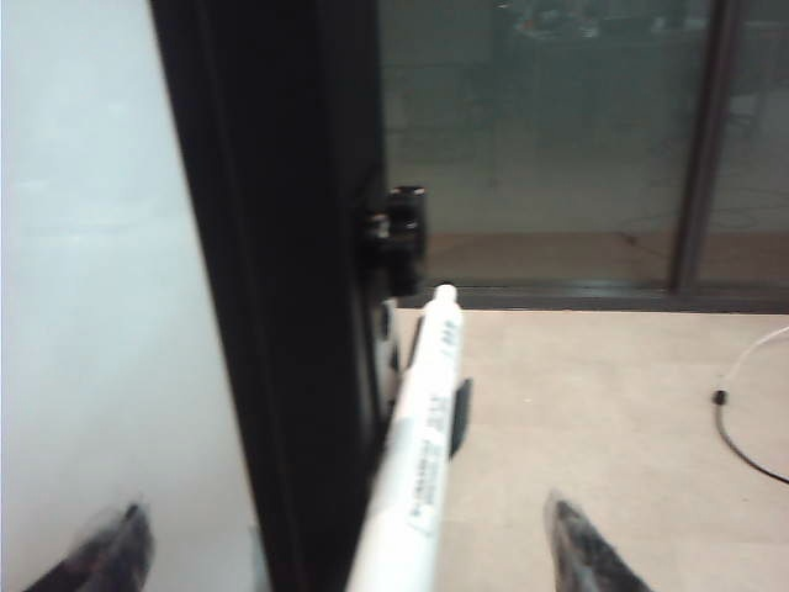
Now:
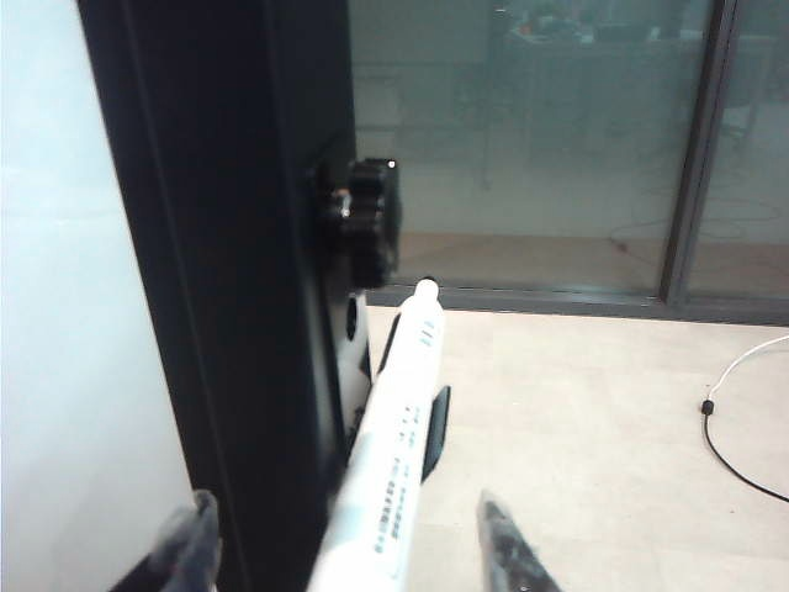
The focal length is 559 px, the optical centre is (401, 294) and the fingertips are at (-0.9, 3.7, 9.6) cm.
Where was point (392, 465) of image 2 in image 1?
[423, 446]
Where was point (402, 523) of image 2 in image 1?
[435, 493]
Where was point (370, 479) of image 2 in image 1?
[404, 458]
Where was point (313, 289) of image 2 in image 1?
[358, 297]
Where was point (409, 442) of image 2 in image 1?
[437, 426]
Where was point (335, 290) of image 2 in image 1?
[375, 298]
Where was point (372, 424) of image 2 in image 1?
[403, 414]
